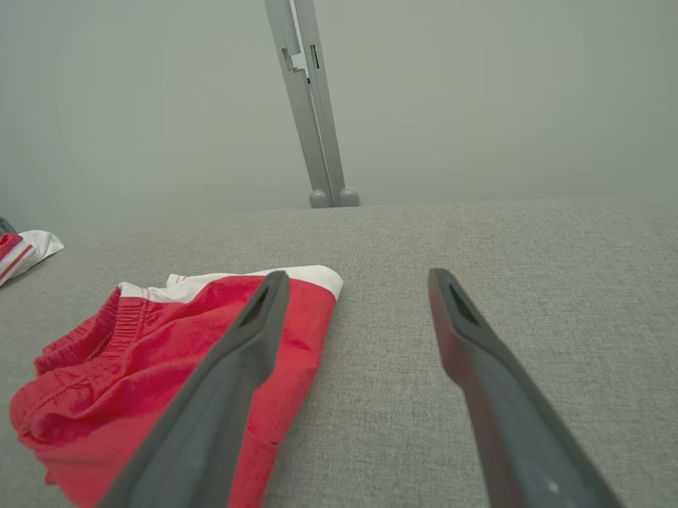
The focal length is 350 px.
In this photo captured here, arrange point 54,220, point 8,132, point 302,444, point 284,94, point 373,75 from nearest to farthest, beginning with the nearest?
1. point 302,444
2. point 373,75
3. point 284,94
4. point 8,132
5. point 54,220

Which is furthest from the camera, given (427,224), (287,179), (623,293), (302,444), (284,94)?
(287,179)

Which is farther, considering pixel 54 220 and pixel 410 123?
pixel 54 220

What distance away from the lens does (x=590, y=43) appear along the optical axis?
1.570ft

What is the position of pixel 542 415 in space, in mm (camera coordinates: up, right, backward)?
(-30, 38, -63)

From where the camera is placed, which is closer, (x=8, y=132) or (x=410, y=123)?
(x=410, y=123)

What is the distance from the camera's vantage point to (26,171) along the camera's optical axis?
86.6cm

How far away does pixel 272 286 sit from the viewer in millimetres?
100

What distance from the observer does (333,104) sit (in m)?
0.614

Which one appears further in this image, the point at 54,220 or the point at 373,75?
the point at 54,220

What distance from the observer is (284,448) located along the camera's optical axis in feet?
0.637

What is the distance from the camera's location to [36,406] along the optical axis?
0.590 ft

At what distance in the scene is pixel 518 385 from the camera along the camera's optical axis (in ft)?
0.229

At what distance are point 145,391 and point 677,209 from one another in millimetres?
460

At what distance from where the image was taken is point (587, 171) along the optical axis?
1.928ft

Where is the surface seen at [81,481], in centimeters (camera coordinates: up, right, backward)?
(-11.2, -12.6, -16.6)

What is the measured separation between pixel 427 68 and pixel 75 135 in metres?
0.764

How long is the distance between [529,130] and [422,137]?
174 millimetres

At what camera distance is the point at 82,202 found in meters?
0.893

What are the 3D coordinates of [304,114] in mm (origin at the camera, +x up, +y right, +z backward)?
(256, -63, -638)

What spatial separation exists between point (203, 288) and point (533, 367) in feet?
0.738

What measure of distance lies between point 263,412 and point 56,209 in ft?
3.496

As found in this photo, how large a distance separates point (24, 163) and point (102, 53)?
0.429 metres
